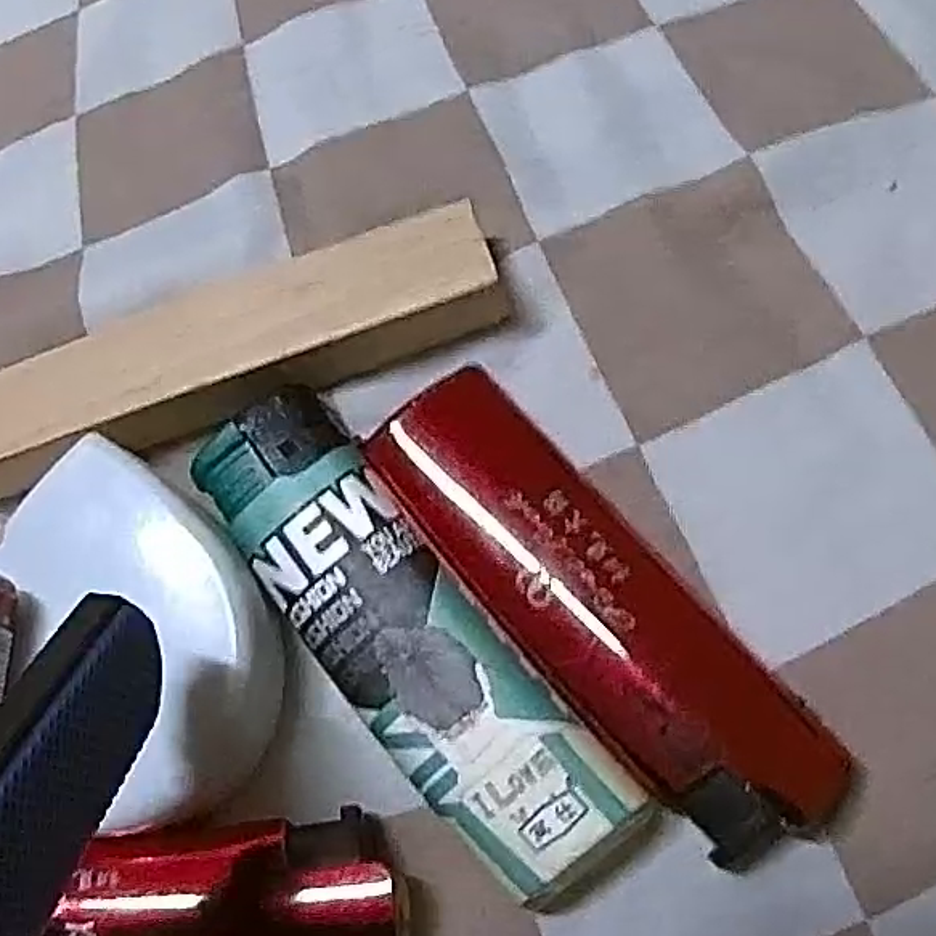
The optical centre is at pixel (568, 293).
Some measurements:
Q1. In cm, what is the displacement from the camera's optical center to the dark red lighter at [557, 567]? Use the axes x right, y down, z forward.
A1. [-0.3, 3.3, 12.9]

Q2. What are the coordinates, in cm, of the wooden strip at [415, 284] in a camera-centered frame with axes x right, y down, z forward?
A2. [-2.5, -0.5, 14.8]

